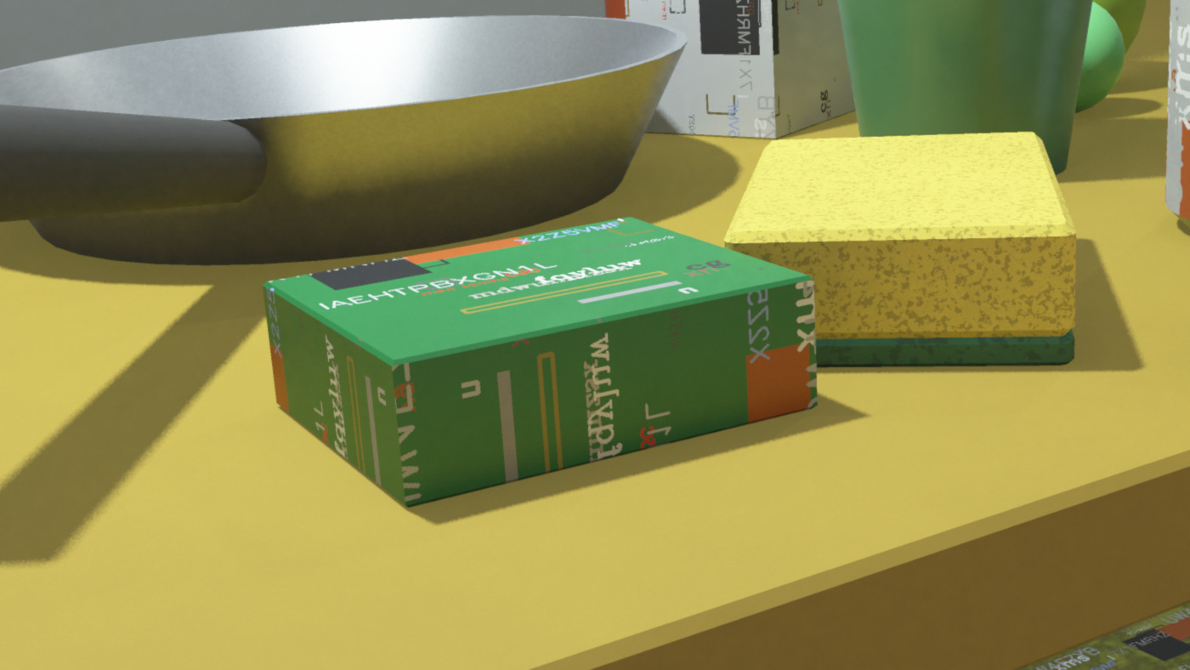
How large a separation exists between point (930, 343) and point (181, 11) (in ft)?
8.71

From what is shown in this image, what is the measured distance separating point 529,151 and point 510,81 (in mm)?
171

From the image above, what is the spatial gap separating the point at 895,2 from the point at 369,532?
0.29 metres

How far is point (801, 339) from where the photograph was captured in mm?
340

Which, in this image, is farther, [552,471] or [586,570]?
[552,471]

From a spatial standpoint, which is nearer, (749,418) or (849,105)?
(749,418)

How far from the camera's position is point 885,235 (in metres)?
0.36

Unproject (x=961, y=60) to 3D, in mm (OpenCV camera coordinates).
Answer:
(108, -81, 519)

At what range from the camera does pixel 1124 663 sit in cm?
162.8

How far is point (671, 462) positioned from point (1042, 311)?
0.295 ft

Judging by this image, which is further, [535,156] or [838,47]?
[838,47]

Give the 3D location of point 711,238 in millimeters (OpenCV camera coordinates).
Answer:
(33, -27, 492)

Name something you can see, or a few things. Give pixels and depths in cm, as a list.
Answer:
- pan (328,156): 47.2 cm

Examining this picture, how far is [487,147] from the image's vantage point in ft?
1.60

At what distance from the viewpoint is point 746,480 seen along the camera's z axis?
31.1cm

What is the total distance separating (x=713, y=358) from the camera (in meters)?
0.33

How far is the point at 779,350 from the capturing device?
13.31 inches

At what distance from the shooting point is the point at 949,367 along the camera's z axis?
366 millimetres
